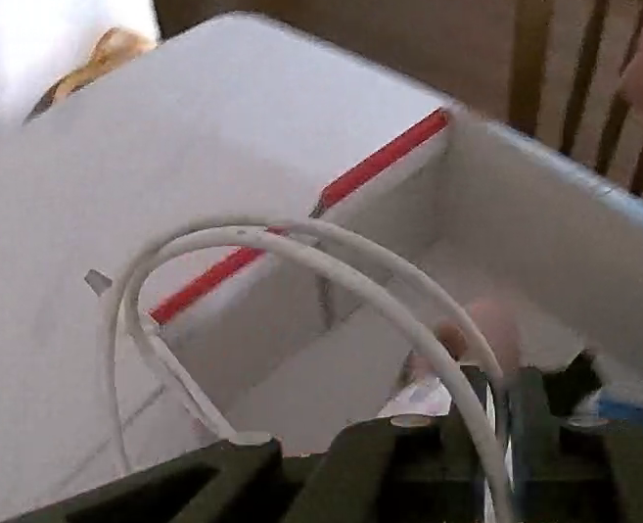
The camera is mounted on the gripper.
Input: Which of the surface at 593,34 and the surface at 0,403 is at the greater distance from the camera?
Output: The surface at 593,34.
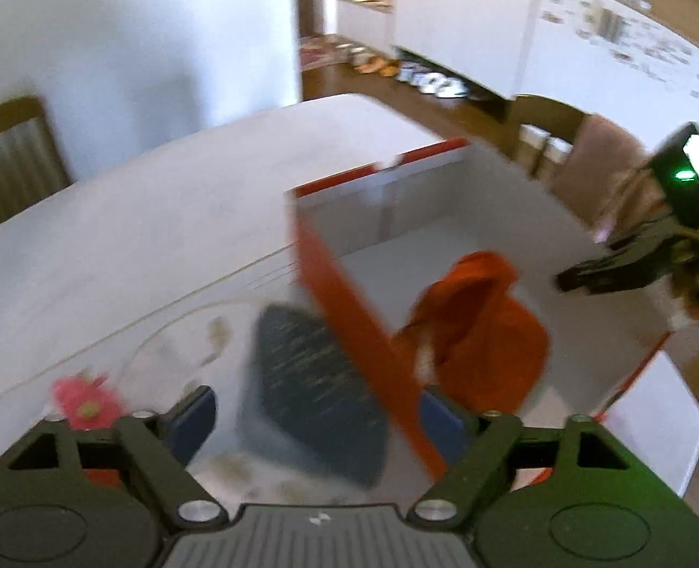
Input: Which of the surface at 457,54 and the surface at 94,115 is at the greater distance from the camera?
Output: The surface at 457,54.
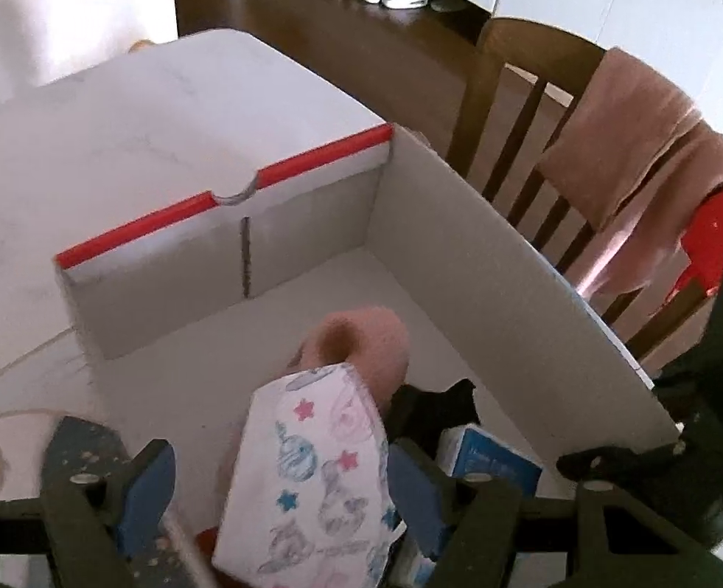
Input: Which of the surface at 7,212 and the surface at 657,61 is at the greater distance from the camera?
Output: The surface at 657,61.
